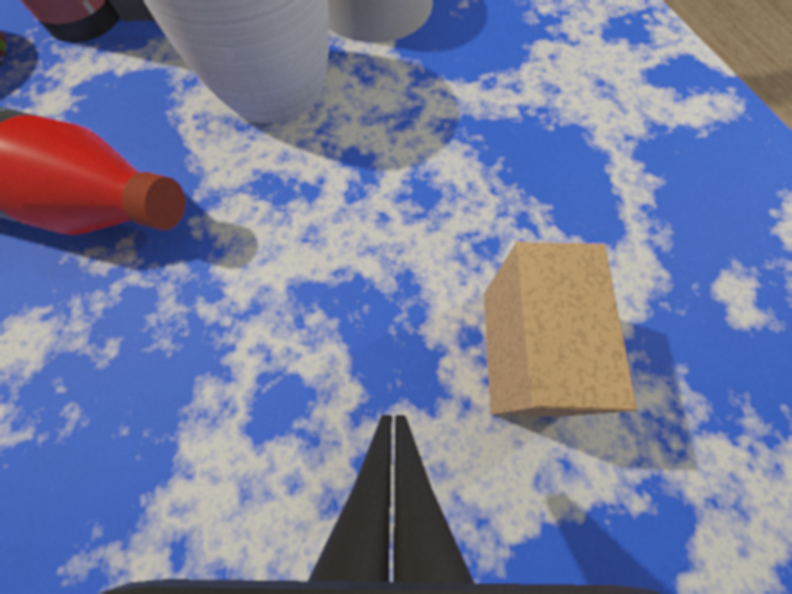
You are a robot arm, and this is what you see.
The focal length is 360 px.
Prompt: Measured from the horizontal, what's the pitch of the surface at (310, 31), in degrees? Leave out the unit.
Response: 86

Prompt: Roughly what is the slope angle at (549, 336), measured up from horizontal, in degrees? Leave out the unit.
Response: 0

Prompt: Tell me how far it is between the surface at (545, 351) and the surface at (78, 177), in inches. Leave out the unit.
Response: 9.5

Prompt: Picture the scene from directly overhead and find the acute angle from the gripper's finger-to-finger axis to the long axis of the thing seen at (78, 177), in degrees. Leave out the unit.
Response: 15

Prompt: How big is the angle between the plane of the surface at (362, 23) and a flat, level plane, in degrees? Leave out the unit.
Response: 90

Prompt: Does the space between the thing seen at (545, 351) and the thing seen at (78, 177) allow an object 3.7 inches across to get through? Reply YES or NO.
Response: YES.

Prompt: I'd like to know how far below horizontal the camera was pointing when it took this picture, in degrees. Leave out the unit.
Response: 70

